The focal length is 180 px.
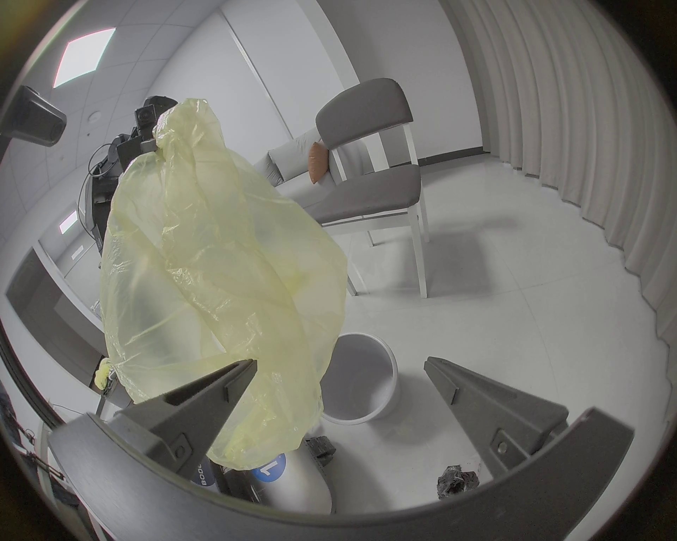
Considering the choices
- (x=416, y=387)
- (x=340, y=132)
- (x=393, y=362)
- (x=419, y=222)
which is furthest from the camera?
(x=419, y=222)

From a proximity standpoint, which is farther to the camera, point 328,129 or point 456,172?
point 456,172

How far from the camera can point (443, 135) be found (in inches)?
59.90

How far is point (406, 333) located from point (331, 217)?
49.4cm

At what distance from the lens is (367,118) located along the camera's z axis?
589 mm

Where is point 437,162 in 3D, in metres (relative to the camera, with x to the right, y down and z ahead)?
(1.132, -1.242, 1.752)

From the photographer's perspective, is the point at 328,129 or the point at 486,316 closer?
the point at 486,316

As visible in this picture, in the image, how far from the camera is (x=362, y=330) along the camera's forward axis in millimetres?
731

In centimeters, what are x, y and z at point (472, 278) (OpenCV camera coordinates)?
(56.3, 3.2, 66.3)

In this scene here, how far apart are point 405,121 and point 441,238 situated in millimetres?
611

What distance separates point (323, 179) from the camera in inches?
52.69

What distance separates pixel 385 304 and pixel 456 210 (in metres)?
0.801

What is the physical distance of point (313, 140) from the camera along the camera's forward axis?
1.570 m

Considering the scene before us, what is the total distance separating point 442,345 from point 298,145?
6.681 ft

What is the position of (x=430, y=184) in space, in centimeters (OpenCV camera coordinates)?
(81.4, -76.4, 141.4)

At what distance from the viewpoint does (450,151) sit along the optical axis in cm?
162.2

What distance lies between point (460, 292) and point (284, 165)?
201.0 centimetres

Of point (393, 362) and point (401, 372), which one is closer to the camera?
point (393, 362)

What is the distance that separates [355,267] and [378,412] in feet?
2.598

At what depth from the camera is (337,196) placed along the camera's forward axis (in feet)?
2.145

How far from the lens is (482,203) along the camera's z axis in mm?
951

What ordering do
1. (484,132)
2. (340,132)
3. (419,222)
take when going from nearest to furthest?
(340,132), (419,222), (484,132)

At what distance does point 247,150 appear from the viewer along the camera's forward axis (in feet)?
6.564
